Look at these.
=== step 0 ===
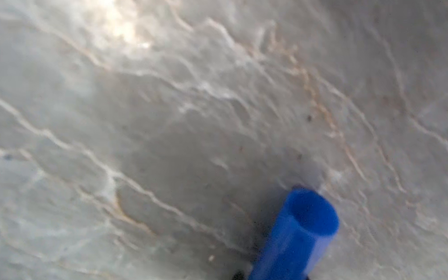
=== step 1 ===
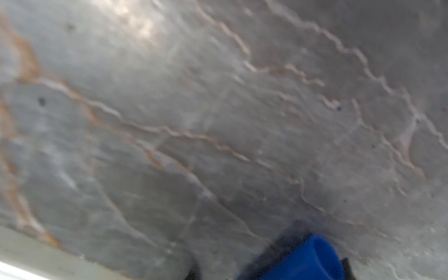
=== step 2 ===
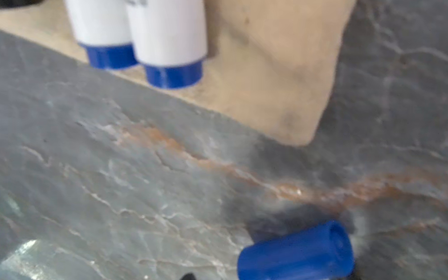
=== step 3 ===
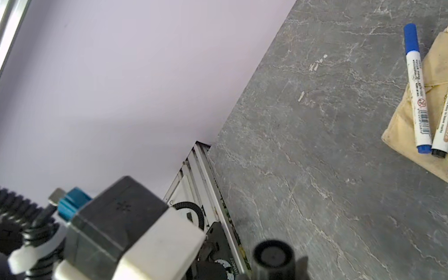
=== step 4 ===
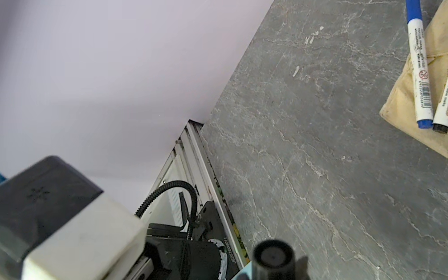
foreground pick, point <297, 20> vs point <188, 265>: point <188, 265>
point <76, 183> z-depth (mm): 118
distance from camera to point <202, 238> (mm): 511
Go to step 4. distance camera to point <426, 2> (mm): 286
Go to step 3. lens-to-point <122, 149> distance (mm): 682
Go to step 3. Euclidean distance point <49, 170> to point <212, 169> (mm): 323
